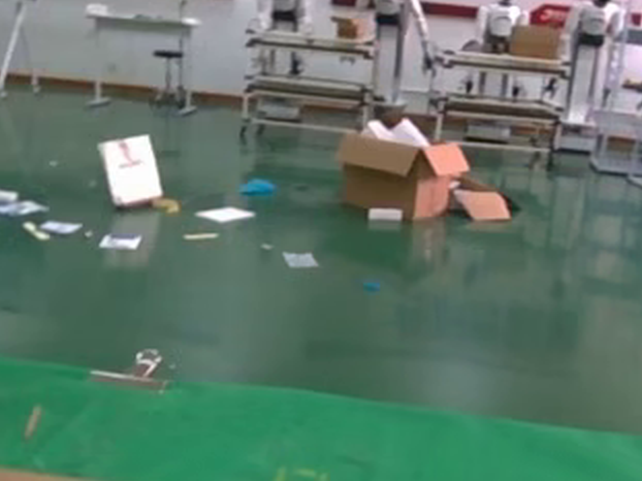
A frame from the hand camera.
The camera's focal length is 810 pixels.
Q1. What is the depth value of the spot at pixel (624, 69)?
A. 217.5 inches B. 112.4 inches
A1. A

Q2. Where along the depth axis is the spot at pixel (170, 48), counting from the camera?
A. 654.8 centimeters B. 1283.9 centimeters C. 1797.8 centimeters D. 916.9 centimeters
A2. A

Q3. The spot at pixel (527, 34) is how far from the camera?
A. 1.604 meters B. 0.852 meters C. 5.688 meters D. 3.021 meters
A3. C

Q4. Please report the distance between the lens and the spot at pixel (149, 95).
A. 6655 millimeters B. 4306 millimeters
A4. A

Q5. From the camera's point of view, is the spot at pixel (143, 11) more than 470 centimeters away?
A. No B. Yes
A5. B

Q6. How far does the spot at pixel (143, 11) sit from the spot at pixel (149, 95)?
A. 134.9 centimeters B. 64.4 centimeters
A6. B

